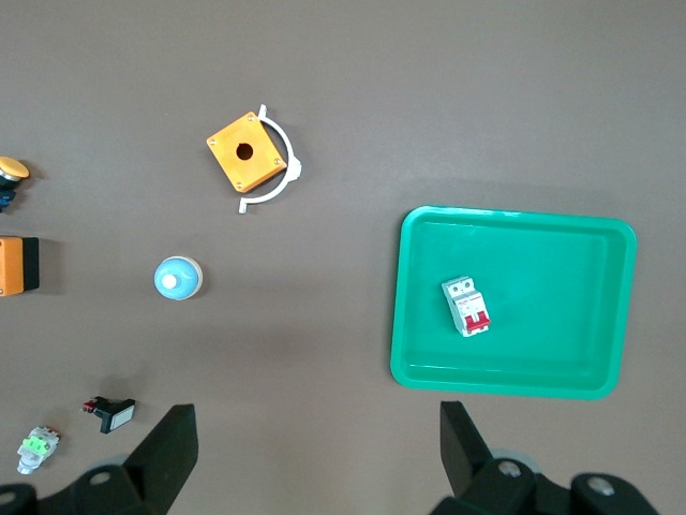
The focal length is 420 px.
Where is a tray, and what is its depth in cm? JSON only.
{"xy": [553, 274], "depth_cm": 60.5}
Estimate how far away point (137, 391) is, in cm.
62.4
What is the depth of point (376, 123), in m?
0.58
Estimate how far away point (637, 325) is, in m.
0.61
